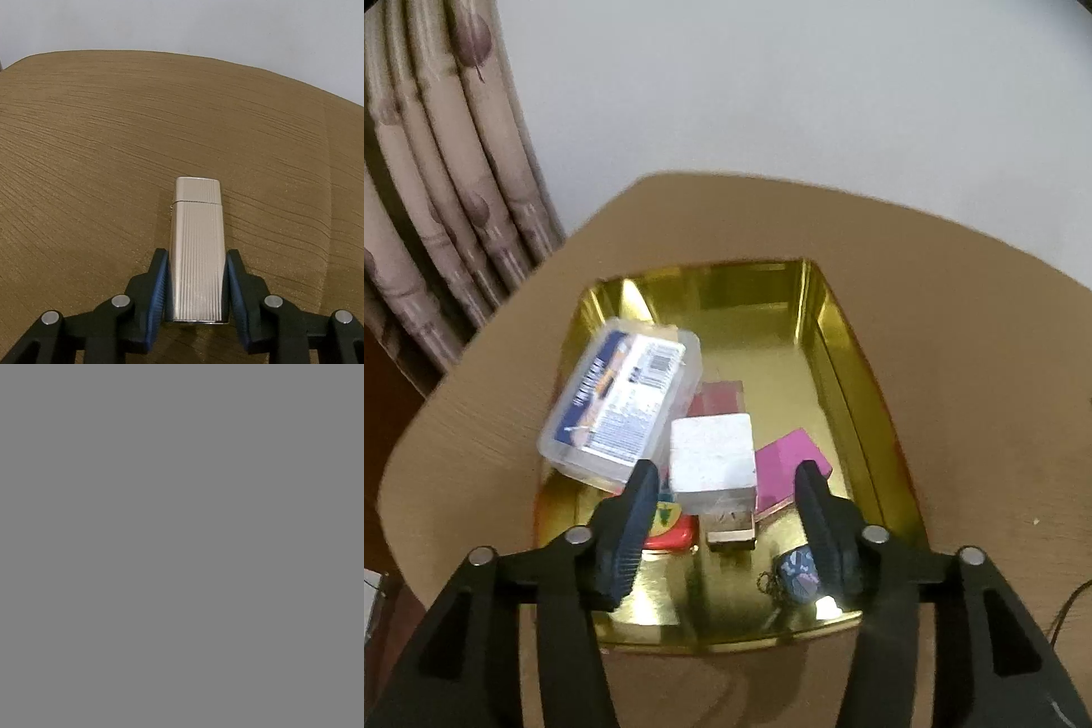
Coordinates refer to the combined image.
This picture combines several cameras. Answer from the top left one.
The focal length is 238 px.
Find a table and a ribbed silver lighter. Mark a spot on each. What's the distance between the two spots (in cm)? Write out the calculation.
Table: at (314, 158), depth ≈ 18.6 cm
Ribbed silver lighter: at (196, 235), depth ≈ 11.6 cm
Gap across the image ≈ 11.3 cm
Depth gap = 18.6 - 11.6 = 7.0 cm
Total distance = √(gap across the image² + depth gap²) = √(11.3² + 7.0²) = 13.3 cm
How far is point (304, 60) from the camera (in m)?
0.288
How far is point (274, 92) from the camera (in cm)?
26.7
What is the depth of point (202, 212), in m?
0.124
